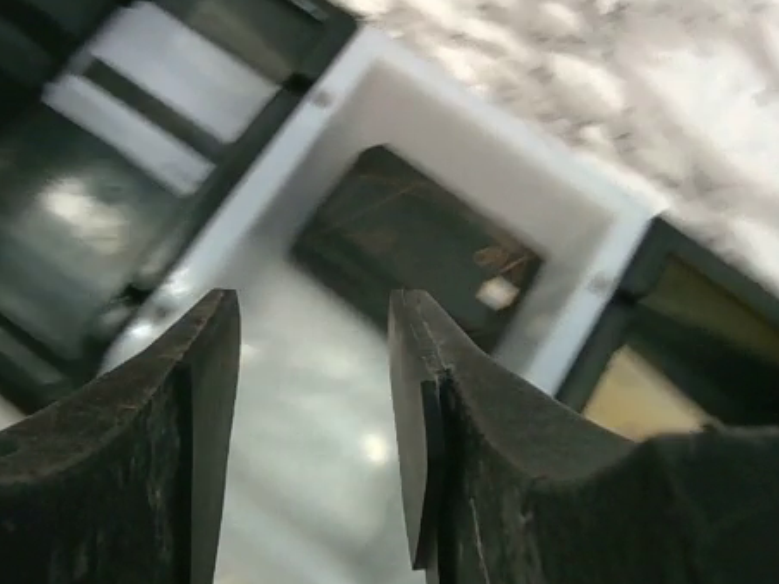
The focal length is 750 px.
side-to-side offset of the black tray located at x=37, y=162 from fingertips
=> 0.123 m to the left.
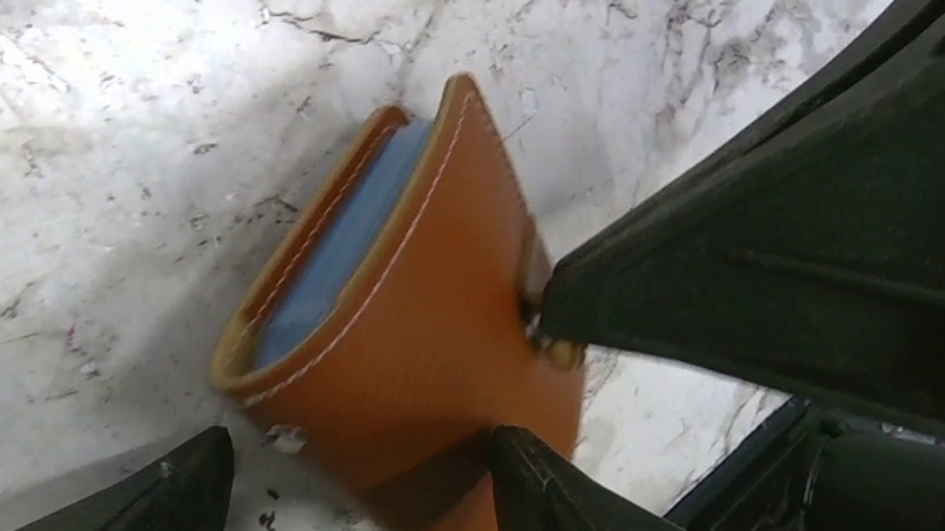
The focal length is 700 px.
side-to-side offset of the wallet located at x=380, y=357 from fingertips
=> 0.005 m to the right.
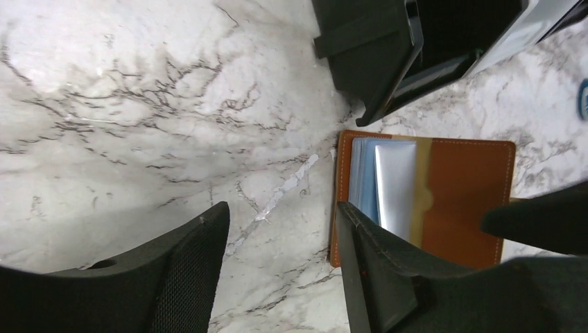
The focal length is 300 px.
side-to-side offset of the wallet located at x=462, y=173 from fingertips
=> 0.142 m to the right.
